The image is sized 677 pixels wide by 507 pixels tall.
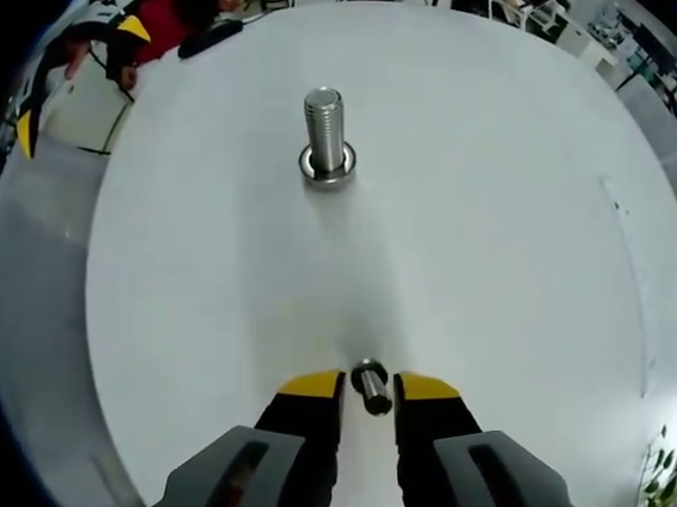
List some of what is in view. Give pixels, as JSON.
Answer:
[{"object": "metal ring", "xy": [327, 166]}, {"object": "small bolt", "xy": [370, 385]}]

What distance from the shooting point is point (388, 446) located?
115 mm

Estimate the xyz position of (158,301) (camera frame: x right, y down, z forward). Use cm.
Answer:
(-13.0, 3.3, 14.6)

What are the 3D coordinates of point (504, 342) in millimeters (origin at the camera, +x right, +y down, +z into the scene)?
(105, 56, 130)

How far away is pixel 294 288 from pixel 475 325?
11.2 centimetres

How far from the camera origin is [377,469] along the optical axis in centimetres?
11.1

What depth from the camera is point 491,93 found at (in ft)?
0.648

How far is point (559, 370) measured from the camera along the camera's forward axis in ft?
0.390

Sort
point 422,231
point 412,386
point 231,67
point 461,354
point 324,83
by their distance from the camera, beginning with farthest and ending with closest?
point 231,67 > point 324,83 > point 422,231 > point 461,354 > point 412,386

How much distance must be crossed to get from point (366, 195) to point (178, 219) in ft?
0.457

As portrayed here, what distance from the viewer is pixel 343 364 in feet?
0.433

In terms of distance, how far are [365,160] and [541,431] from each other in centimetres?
24.3

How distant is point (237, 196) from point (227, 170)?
0.028 metres

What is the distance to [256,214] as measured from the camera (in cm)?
16.1

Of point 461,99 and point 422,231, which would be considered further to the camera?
point 461,99

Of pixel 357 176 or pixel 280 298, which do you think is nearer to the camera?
pixel 280 298

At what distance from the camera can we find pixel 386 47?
22.3 centimetres

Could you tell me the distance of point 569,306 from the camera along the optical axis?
0.433 ft
